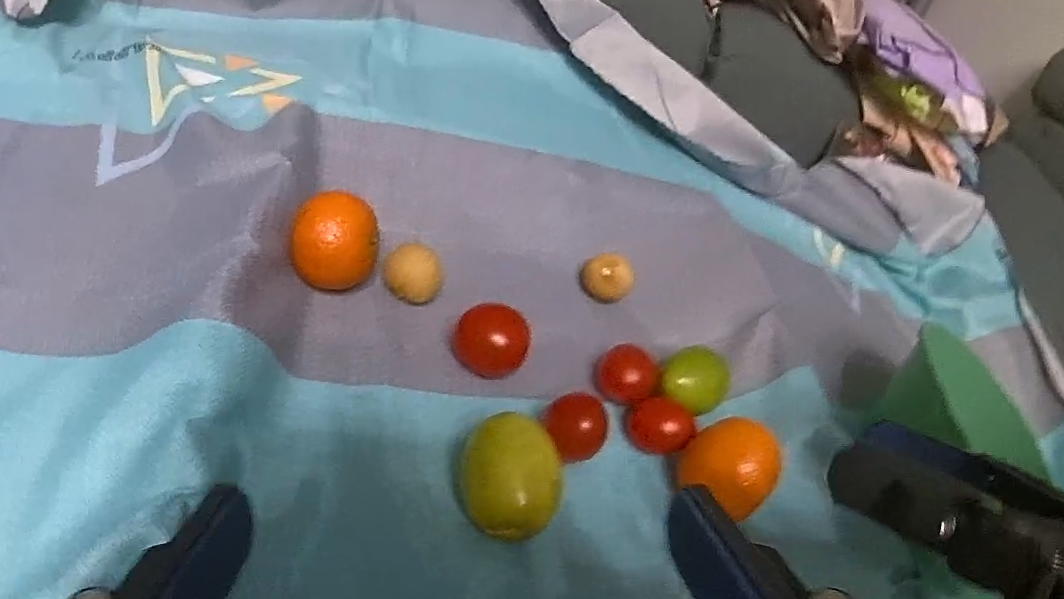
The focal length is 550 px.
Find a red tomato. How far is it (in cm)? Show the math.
Position in the image: (576, 426)
Edge pixels: (563, 396), (595, 453)
Size in pixels = √((595 - 563)² + (453 - 396)²) = 65 px
Actual size ≈ 2.5 cm
Distance from the camera = focal length · actual size / size in pixels = 550 · 2.5 / 65 = 21.2 cm
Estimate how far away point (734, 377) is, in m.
0.27
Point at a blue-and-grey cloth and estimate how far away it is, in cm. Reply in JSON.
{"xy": [21, 402], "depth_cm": 15.0}
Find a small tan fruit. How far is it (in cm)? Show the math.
Position in the image: (413, 273)
Edge pixels: (391, 251), (436, 296)
Size in pixels = √((436 - 391)² + (296 - 251)²) = 64 px
Actual size ≈ 2.8 cm
Distance from the camera = focal length · actual size / size in pixels = 550 · 2.8 / 64 = 24.1 cm
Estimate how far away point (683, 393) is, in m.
0.23
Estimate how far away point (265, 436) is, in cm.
17.5
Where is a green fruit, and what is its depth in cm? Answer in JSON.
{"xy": [511, 475], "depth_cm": 16.9}
